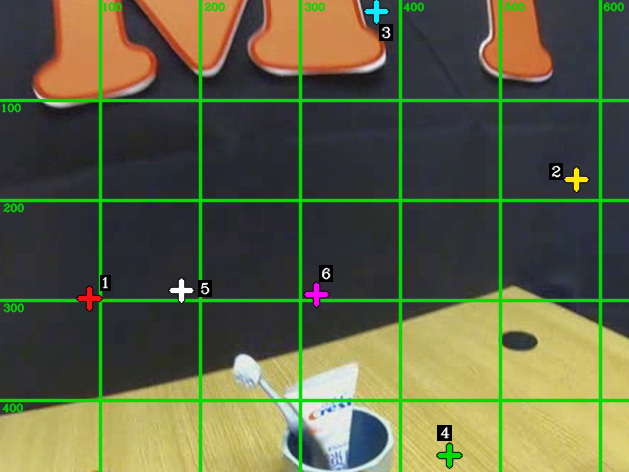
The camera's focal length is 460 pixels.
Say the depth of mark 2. 62.6 centimetres
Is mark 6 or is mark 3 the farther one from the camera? mark 6
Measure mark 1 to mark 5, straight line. 11.2 centimetres
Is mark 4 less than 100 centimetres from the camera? yes
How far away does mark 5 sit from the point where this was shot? 50.2 centimetres
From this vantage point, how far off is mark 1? 46.9 centimetres
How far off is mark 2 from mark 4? 50.1 centimetres
